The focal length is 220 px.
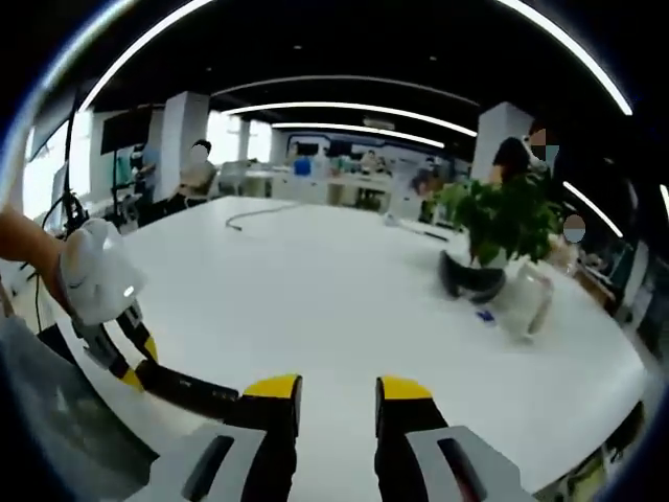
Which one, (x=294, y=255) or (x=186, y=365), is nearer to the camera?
(x=186, y=365)

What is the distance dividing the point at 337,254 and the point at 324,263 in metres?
0.066

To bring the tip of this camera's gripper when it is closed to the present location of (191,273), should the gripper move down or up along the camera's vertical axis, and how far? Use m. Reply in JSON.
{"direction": "up", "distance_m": 0.048}

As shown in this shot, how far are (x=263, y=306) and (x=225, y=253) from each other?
0.836ft

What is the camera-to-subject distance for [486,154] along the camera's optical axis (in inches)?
85.97

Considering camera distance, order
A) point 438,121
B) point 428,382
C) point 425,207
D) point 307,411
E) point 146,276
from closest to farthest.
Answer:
point 307,411 → point 428,382 → point 146,276 → point 425,207 → point 438,121

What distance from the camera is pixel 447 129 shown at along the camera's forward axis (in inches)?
132.22

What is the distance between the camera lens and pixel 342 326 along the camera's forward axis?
0.341 m

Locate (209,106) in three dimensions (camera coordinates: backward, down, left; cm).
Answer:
(-266.3, -296.4, 229.6)

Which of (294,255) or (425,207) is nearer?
(294,255)

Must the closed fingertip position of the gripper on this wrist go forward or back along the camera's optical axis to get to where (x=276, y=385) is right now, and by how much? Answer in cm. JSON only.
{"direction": "back", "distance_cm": 3.6}

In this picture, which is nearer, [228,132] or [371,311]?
[371,311]

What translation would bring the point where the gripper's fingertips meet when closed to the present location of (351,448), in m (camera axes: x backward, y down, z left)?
(-0.042, 0.124, -0.004)

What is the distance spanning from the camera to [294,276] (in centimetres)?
45.9

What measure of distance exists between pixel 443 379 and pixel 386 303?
0.610 feet

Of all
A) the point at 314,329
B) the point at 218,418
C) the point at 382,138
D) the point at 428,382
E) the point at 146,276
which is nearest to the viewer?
the point at 218,418

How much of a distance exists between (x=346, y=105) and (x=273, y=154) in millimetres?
1788

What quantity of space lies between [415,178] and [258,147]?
325.9cm

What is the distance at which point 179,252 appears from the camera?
49.4cm

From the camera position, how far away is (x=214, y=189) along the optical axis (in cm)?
247.5

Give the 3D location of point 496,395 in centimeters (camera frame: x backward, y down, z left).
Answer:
(-21.8, 18.1, -22.9)

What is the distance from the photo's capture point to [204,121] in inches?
105.48

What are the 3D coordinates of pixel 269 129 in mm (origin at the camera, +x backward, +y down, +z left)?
(-3825, -2981, 1428)

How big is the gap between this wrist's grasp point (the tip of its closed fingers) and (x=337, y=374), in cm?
15.1

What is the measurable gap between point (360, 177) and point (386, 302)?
2.862m

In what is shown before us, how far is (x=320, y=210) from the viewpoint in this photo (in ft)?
3.364

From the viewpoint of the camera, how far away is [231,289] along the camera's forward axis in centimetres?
38.8
